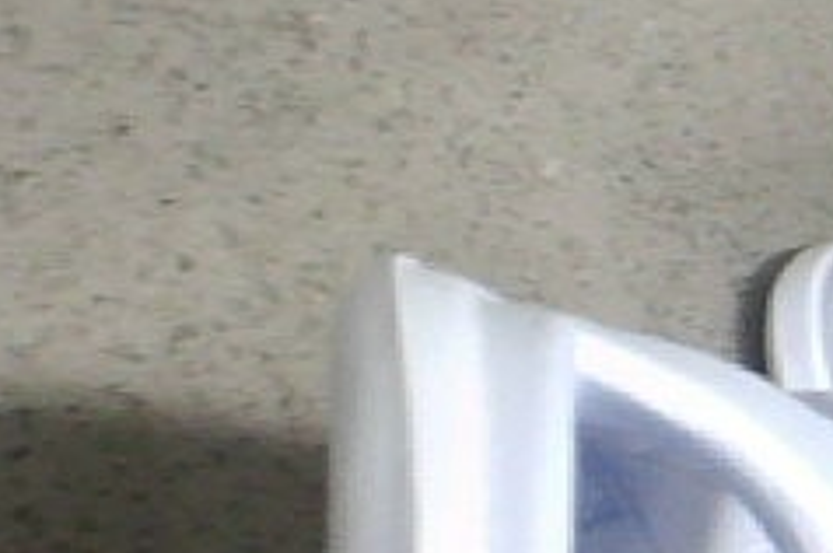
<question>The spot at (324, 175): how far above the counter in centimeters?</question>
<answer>0.0 centimetres.</answer>
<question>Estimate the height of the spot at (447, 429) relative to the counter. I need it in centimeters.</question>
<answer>12.0 centimetres.</answer>
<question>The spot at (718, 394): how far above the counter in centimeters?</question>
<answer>11.7 centimetres.</answer>
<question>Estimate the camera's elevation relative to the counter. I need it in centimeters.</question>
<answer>19.5 centimetres.</answer>
